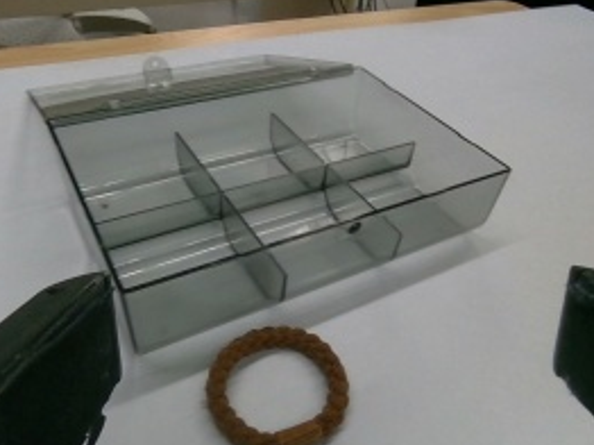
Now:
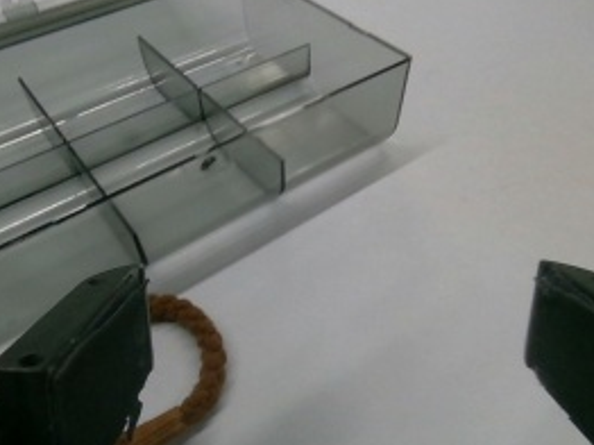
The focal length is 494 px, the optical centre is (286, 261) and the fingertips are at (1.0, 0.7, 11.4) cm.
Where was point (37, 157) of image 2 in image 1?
[190, 201]
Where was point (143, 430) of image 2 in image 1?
[286, 435]
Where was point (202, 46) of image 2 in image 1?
[311, 128]
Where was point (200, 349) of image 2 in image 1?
[327, 377]
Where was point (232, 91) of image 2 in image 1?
[350, 171]
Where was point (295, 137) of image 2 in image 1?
[407, 219]
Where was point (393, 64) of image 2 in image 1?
[495, 172]
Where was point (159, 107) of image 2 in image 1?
[288, 175]
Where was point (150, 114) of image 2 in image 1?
[281, 180]
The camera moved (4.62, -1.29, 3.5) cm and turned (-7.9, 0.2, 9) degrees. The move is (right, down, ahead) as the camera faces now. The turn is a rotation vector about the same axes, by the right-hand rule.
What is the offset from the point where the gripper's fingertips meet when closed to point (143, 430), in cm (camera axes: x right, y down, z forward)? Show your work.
Match in image 1: (286, 435)
Lens distortion: small
With the camera's turn undone = (286, 435) rotated by (7.9, -0.2, -9) degrees = (305, 360)
Disparity in x = 305 - 143 = 162 px
Pixels from centre = 305 - 286 = 19 px
Depth = (focal length * move right - pixels from centre * move ahead) / disparity = (494 * 4.62 - 19 * 3.5) / 162 = (2282.28 - 66.5) / 162 = 2215.78 / 162 = 13.7 cm
Right of the camera = (x - centre x) * depth / focal length = (143 - 286) * 13.7 / 494 = -4.0 cm
Down from the camera = (y - centre y) * depth / focal length = (430 - 261) * 13.7 / 494 = 4.7 cm
Offset = (right, down, depth) - fingertips = (-4.0, 4.7, 13.7) - (1.0, 0.7, 11.4) = (-5.0, 4.0, 2.3) cm
Between the fingers? no
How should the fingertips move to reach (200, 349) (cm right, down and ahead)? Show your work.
Match in image 1: (327, 377)
Lens distortion: small
With the camera's turn undone = (327, 377) rotated by (7.9, -0.2, -9) degrees = (336, 300)
Disparity in x = 336 - 200 = 136 px
Pixels from centre = 336 - 286 = 50 px
Depth = (focal length * move right - pixels from centre * move ahead) / disparity = (494 * 4.62 - 50 * 3.5) / 136 = (2282.28 - 175) / 136 = 2107.28 / 136 = 15.5 cm
Right of the camera = (x - centre x) * depth / focal length = (200 - 286) * 15.5 / 494 = -2.7 cm
Down from the camera = (y - centre y) * depth / focal length = (349 - 261) * 15.5 / 494 = 2.8 cm
Offset = (right, down, depth) - fingertips = (-2.7, 2.8, 15.5) - (1.0, 0.7, 11.4) = (-3.7, 2.1, 4.1) cm
Between the fingers? no
